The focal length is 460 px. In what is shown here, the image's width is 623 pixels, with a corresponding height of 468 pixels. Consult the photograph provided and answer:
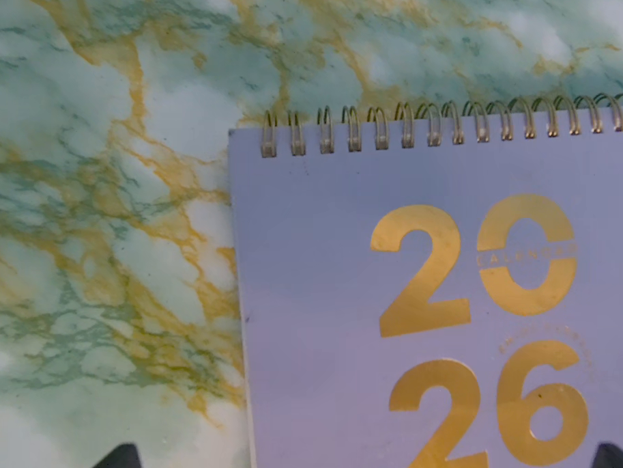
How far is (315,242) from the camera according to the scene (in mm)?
143

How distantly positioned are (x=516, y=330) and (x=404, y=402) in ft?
0.144

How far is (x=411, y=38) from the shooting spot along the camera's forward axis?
154 mm

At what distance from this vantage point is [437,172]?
0.479 ft

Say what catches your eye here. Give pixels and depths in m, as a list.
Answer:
- single lilac calendar (466,363): 0.148 m

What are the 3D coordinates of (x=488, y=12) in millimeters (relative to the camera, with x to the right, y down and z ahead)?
(65, -75, 157)

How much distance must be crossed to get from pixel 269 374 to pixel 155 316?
39 mm

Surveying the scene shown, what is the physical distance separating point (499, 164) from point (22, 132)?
0.149 metres

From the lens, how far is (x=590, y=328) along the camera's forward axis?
0.494 ft

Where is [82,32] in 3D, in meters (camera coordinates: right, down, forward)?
(-0.069, -0.058, 0.145)

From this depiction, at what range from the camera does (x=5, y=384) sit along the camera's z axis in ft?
0.475

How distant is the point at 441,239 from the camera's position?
0.480 ft

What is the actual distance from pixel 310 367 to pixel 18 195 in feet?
0.325

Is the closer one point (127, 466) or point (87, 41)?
point (127, 466)

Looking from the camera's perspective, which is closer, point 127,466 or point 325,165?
point 127,466

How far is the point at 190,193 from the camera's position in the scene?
0.148 meters

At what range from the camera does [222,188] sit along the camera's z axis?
14.8 centimetres
